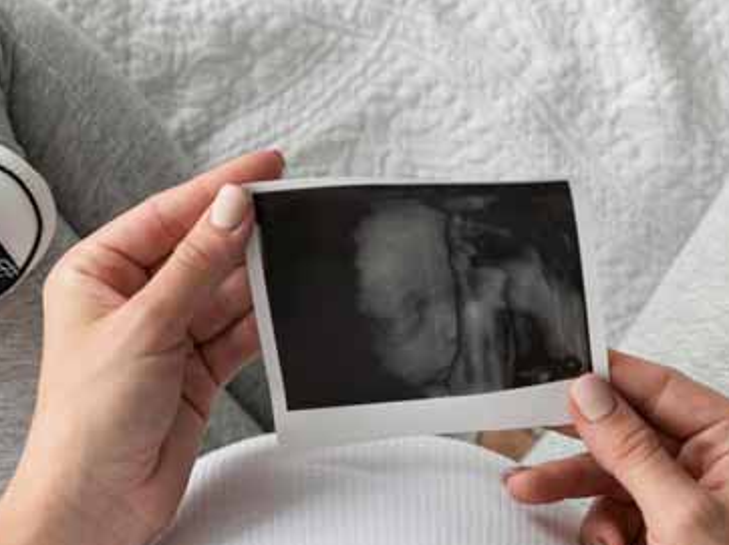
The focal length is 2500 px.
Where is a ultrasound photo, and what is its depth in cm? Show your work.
Pixel: (419, 304)
Opposite edges: (254, 300), (589, 308)
Span in the image = √((589 - 254)² + (308 - 300)²) = 335 px
True span ≈ 10.0 cm
Depth = focal length × true span / span in the image = 2500 × 10.0 / 335 = 74.6 cm
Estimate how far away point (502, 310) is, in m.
0.751
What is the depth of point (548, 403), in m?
0.745
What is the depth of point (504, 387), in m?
0.747
